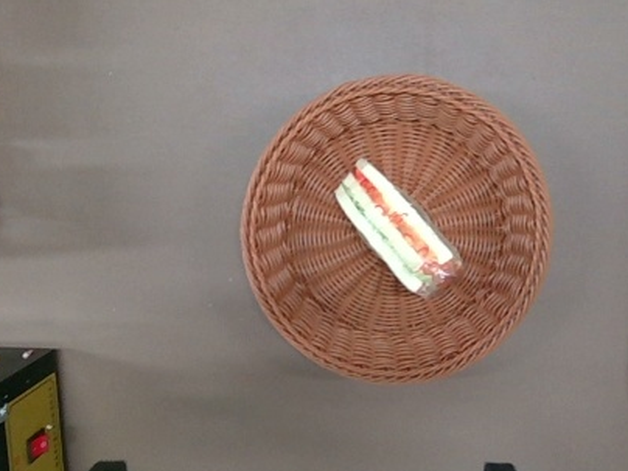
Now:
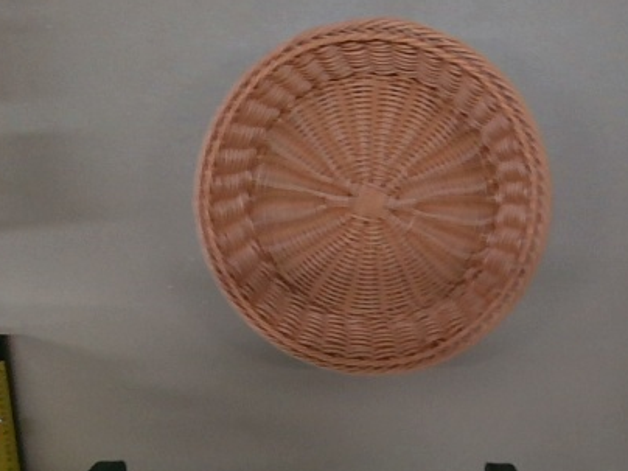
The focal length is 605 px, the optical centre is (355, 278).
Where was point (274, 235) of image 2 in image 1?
[307, 259]
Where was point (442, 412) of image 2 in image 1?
[454, 419]
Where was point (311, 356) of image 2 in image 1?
[342, 367]
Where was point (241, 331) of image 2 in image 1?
[274, 346]
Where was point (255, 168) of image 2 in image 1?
[292, 200]
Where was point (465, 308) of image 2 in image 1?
[477, 324]
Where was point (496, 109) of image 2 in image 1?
[505, 152]
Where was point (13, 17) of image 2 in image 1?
[77, 65]
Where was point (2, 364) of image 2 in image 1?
[54, 376]
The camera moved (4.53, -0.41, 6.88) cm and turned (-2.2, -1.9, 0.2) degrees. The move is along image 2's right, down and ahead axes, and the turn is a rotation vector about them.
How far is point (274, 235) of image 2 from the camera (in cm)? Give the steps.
Match in image 1: (307, 259)
Lens distortion: small
With the camera's turn undone = (307, 259) rotated by (2.2, 1.9, -0.2) degrees = (327, 236)
Parallax in x = 327 - 274 = 53 px
Pixels from centre = 327 - 355 = -28 px
Depth = (focal length * move right - pixels from centre * move ahead) / parallax = (605 * 4.53 - (-28) * 6.88) / 53 = (2740.65 - (-192.64)) / 53 = 2933.29 / 53 = 55.3 cm
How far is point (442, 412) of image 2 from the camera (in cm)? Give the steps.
Match in image 1: (454, 419)
Lens distortion: small
With the camera's turn undone = (454, 419) rotated by (2.2, 1.9, -0.2) degrees = (474, 395)
Parallax in x = 474 - 442 = 32 px
Pixels from centre = 474 - 355 = 119 px
Depth = (focal length * move right - pixels from centre * move ahead) / parallax = (605 * 4.53 - 119 * 6.88) / 32 = (2740.65 - 818.72) / 32 = 1921.93 / 32 = 60.1 cm
